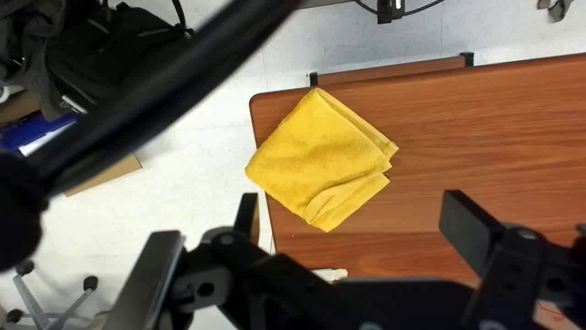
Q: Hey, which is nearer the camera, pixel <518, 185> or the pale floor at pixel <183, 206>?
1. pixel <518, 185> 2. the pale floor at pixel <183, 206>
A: 1
